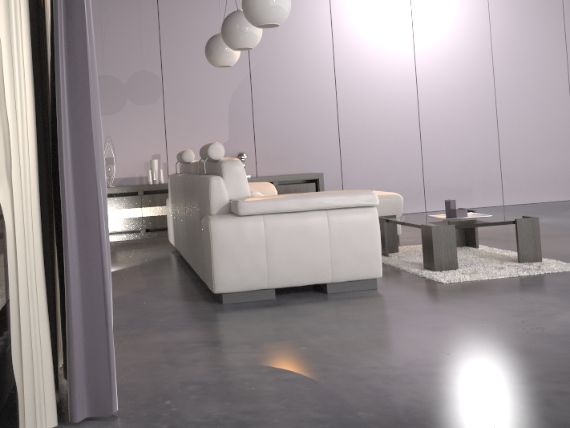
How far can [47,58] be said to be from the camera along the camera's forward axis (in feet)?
8.26

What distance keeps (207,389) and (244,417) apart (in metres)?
0.30

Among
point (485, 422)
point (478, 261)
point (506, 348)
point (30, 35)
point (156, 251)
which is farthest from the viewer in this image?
point (156, 251)

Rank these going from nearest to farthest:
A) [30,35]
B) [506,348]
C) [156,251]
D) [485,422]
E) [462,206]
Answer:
[485,422] < [30,35] < [506,348] < [156,251] < [462,206]

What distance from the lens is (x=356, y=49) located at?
8.22m

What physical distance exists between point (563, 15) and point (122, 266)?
650 cm

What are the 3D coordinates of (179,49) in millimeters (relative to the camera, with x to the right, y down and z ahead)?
(-1177, -1827, 7731)

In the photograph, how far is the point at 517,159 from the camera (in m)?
8.79

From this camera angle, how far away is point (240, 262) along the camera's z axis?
12.2ft

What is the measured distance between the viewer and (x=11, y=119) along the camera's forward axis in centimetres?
165

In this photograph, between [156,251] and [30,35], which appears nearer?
[30,35]

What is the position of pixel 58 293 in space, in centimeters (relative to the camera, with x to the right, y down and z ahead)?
(-84, 30, 264)

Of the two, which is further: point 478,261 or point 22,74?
point 478,261

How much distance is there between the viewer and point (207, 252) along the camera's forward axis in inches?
149

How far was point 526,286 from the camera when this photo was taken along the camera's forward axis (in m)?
3.81

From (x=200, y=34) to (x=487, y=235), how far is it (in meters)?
3.83

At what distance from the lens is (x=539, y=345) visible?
2.71 meters

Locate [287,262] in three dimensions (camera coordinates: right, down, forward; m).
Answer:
(0.01, 0.25, 3.78)

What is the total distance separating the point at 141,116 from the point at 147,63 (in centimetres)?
59

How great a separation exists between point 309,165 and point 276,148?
44 cm

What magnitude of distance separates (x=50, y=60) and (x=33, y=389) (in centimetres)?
147

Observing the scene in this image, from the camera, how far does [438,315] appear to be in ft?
10.7
